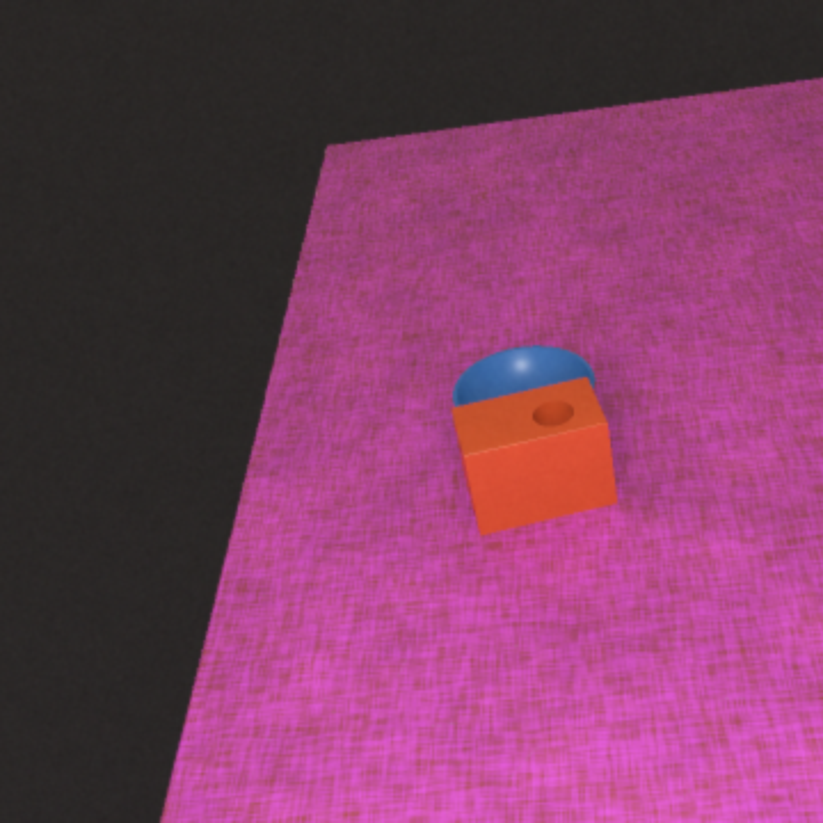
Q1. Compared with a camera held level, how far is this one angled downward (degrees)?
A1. 35 deg

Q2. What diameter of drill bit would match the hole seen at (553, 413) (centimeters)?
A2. 2.7 cm

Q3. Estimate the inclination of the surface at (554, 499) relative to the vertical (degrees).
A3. 0 deg

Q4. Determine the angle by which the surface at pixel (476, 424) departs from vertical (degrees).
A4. 90 deg

